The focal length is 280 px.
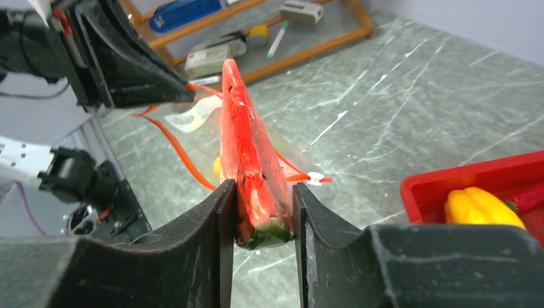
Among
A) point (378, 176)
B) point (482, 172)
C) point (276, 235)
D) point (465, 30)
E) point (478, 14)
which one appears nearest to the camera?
point (276, 235)

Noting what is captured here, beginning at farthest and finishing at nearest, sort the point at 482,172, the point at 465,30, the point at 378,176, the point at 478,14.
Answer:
the point at 465,30
the point at 478,14
the point at 378,176
the point at 482,172

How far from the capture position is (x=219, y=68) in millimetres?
666

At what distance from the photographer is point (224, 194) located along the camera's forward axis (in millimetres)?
118

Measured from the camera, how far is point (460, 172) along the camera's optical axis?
352 millimetres

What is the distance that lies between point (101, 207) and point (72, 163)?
12.3cm

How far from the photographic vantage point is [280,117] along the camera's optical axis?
582mm

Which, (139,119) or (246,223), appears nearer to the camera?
(246,223)

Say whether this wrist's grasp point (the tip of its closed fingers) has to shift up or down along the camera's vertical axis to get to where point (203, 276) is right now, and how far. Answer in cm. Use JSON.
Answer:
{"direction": "down", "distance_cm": 1.8}

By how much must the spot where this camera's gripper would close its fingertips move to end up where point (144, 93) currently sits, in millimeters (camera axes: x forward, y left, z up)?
(138, 132, 80)

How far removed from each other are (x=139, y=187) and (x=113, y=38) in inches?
16.67

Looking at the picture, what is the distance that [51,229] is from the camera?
1.972ft

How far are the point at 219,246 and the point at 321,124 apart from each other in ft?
1.526

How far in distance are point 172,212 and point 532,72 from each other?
694mm

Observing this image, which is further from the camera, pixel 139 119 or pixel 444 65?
pixel 139 119

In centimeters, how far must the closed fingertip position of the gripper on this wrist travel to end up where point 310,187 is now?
34.4

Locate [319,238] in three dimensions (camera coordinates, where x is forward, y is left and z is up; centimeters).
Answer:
(6.9, -1.1, -2.1)

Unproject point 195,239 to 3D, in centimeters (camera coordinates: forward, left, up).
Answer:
(7.4, 2.2, -2.3)

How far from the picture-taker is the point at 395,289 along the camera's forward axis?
0.104ft

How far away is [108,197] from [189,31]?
1.240ft

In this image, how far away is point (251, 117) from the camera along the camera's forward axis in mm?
161

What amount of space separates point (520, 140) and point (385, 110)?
0.679 feet

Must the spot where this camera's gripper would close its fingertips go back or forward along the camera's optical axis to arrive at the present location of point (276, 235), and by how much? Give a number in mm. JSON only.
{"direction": "back", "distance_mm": 37}

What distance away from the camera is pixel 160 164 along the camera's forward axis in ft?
2.010

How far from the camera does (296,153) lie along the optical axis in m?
0.528

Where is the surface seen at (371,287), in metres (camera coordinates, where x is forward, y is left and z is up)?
(0.039, -0.013, -0.019)

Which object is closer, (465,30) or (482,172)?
(482,172)
